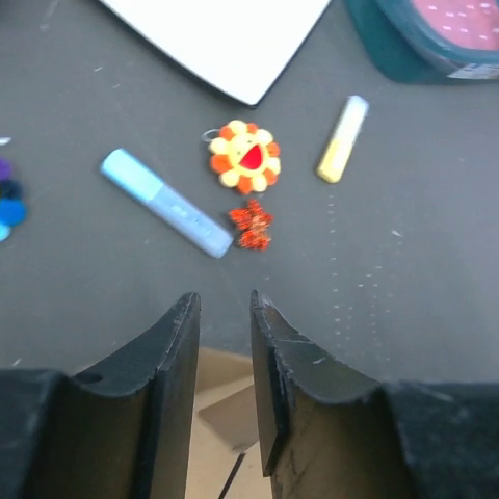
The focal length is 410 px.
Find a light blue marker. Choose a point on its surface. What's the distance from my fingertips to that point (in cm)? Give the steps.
Where the fingertips would meet: at (223, 302), depth ≈ 14.9 cm
Light blue marker: at (122, 166), depth ≈ 31.1 cm
Forward = object depth − fingertip depth = 31.1 − 14.9 = 16.2 cm
Right of the fingertips ≈ -7.6 cm
Down from the fingertips ≈ -8.3 cm
Straight-line distance = √(forward² + right² + down²) = √(16.2² + (-7.6)² + (-8.3)²) = 19.7 cm
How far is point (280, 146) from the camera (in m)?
0.398
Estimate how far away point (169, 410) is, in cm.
8.2
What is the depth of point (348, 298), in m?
0.380
